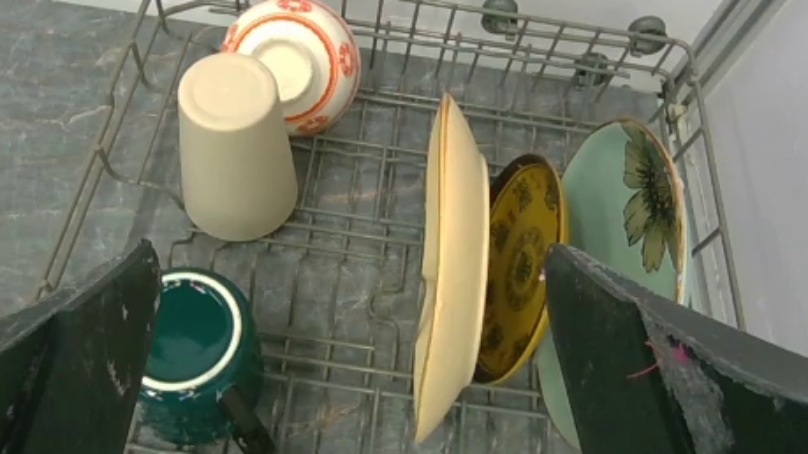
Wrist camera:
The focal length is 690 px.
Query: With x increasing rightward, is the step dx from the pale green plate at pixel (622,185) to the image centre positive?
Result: No.
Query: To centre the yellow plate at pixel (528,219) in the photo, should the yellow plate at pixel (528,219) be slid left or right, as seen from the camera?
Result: Left.
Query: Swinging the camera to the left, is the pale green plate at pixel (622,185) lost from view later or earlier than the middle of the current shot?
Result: Earlier.
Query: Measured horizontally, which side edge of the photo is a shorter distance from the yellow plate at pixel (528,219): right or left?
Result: Right.
